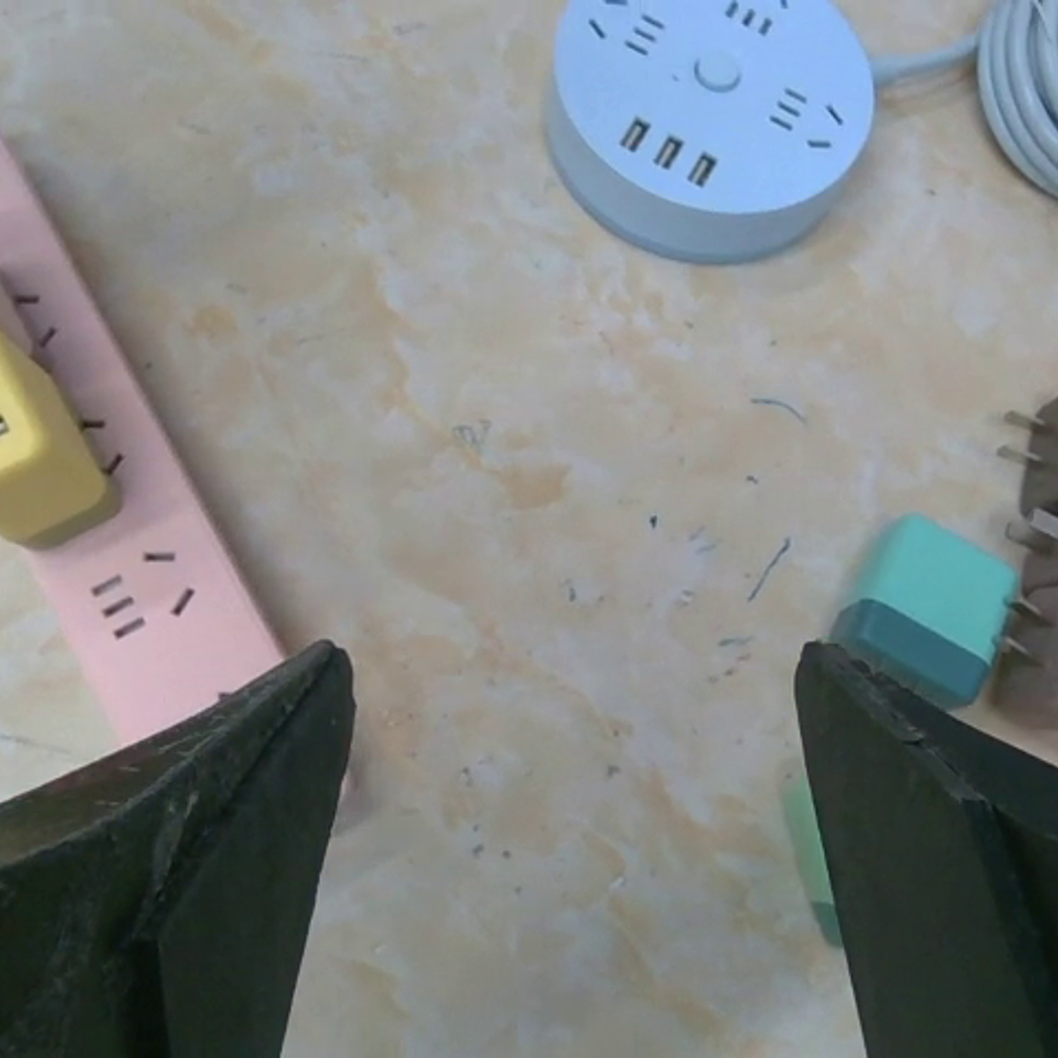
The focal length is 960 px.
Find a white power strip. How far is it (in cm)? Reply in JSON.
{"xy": [713, 89], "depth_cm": 30.8}
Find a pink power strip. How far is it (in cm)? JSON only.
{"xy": [142, 583], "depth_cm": 24.2}
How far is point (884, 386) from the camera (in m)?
0.32
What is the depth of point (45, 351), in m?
0.26
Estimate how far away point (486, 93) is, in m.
0.33
